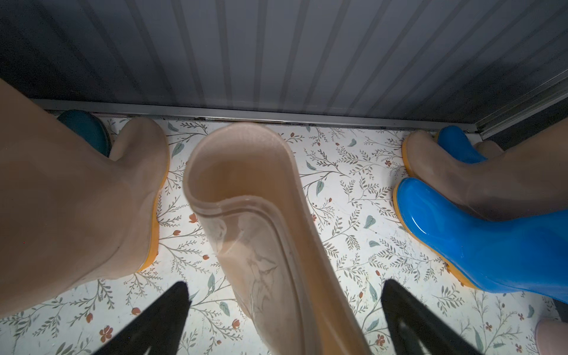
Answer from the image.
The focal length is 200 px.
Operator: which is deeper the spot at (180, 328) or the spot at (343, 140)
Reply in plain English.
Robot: Measured from the camera, the farther of the spot at (180, 328) and the spot at (343, 140) is the spot at (343, 140).
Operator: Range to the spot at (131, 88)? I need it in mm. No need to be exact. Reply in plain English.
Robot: The camera depth at the spot at (131, 88) is 374 millimeters.
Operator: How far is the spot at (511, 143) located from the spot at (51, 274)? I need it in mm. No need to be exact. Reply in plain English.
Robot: In the real scene, the spot at (511, 143) and the spot at (51, 274) are separated by 882 millimeters, point to point.
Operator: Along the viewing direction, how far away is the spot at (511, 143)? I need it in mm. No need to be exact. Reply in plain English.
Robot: Along the camera's viewing axis, the spot at (511, 143) is 526 millimeters out.
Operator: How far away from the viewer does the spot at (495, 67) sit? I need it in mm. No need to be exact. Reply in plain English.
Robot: From the viewpoint of this photo, the spot at (495, 67) is 395 millimeters away.
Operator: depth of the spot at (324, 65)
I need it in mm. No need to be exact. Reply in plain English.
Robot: The spot at (324, 65) appears at a camera distance of 361 millimeters.
